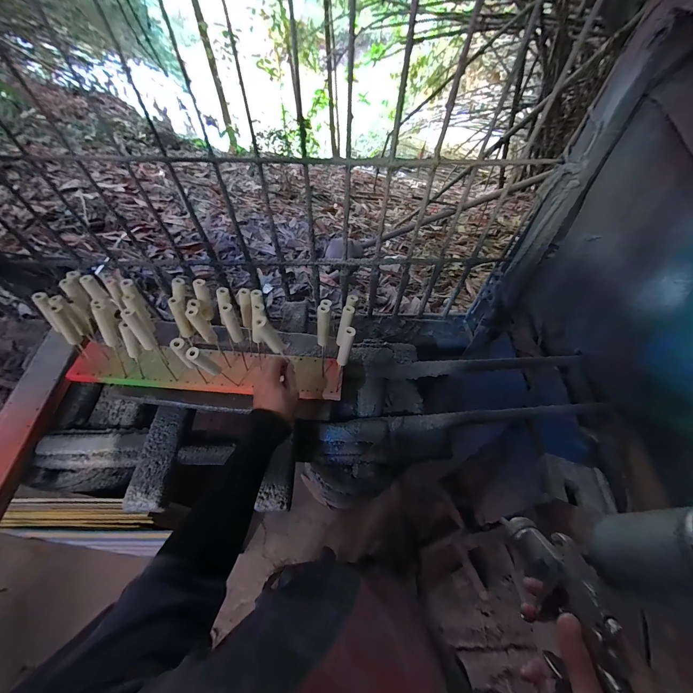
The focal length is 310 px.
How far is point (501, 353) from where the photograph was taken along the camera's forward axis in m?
1.108

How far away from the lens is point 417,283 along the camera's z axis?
2.651 metres

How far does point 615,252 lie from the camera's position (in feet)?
2.223

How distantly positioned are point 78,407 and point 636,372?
1.261 m

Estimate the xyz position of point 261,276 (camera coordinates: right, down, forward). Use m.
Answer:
(-0.610, -0.506, 2.236)

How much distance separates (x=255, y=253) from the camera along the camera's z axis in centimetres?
254.8

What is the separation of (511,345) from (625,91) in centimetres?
69.9

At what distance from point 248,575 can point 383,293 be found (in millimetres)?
1873

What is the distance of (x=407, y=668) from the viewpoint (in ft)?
1.003

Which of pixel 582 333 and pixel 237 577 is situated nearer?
pixel 582 333

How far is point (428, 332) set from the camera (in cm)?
133.2

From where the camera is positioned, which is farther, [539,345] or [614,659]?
[539,345]

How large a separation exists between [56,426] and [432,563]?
126.9 cm

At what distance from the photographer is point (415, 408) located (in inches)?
29.92

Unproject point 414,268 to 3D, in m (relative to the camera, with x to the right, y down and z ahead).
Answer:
(0.610, -0.696, 2.779)

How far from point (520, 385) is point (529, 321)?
8.45 inches

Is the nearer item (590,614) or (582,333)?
(590,614)

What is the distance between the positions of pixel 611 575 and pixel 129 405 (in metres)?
0.943

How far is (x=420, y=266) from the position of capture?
2.750 metres

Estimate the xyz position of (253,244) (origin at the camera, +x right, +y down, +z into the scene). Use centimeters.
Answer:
(-79.0, -86.3, 263.2)

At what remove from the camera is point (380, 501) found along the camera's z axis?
1301mm

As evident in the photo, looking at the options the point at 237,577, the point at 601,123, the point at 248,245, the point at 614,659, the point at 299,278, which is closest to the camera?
the point at 614,659

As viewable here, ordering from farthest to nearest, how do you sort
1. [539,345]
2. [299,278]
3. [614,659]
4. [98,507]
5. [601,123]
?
1. [299,278]
2. [539,345]
3. [98,507]
4. [601,123]
5. [614,659]
